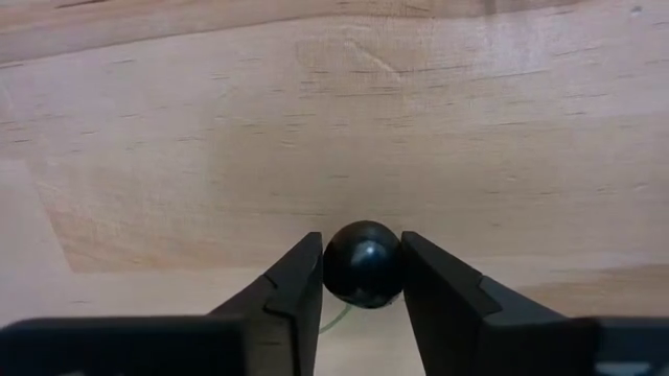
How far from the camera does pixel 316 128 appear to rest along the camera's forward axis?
107 millimetres

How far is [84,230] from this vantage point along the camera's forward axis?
129 millimetres

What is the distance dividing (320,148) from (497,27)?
6.1 cm

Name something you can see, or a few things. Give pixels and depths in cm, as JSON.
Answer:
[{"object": "dark round berry", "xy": [362, 264], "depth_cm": 9.7}]

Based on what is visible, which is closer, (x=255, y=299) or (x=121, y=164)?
(x=255, y=299)

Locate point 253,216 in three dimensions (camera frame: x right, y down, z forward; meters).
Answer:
(-0.030, 0.009, 0.121)

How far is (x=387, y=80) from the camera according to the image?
0.329ft

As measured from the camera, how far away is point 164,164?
116 mm

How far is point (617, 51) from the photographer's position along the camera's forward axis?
92 mm

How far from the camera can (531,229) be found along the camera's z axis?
11.3 centimetres

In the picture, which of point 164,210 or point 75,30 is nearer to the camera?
point 75,30

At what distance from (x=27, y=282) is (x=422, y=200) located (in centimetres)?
16.5

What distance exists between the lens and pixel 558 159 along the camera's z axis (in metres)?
0.104

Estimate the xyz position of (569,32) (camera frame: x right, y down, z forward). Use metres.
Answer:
(0.063, -0.043, 0.091)

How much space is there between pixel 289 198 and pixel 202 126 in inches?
1.45

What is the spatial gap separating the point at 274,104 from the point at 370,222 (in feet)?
0.155

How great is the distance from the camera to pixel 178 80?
0.105 meters
